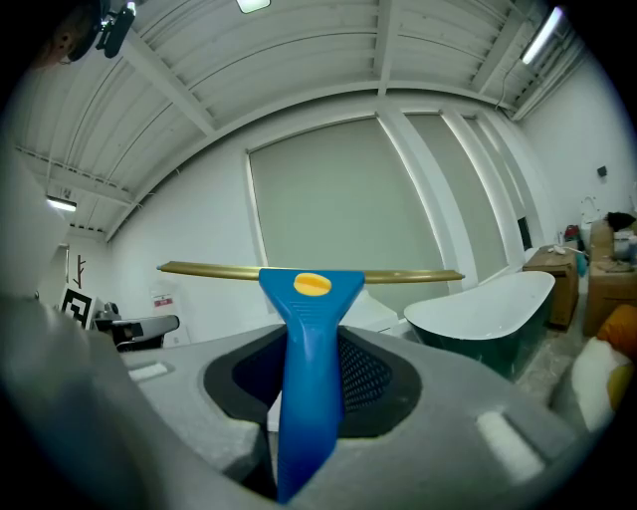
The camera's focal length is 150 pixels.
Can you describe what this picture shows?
A fisheye view of a gripper holding a blue squeegee in a white room with large covered windows, a bathtub and some cardboard boxes.
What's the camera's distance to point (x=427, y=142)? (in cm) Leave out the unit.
116.7
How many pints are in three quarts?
There are 6 pints in three quarts.
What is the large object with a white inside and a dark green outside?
A bathtub
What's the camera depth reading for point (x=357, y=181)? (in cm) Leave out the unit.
124.7
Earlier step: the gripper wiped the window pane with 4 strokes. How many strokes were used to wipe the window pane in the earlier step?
The window pane was wiped with 4 strokes.
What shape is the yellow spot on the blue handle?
Oval
